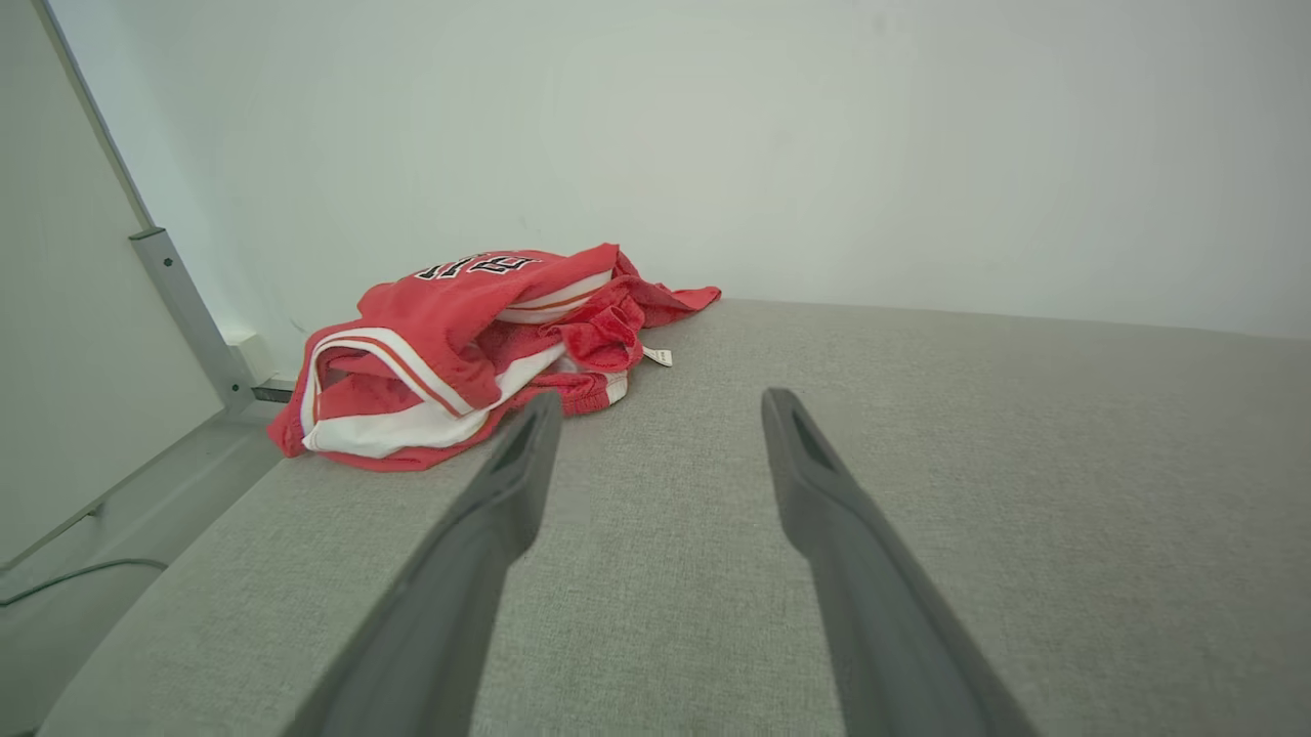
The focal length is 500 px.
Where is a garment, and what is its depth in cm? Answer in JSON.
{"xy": [462, 349], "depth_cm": 28.6}
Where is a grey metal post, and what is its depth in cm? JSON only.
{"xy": [191, 307], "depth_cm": 73.6}
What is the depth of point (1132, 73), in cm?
47.5
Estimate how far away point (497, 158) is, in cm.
63.8
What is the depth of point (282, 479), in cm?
31.5
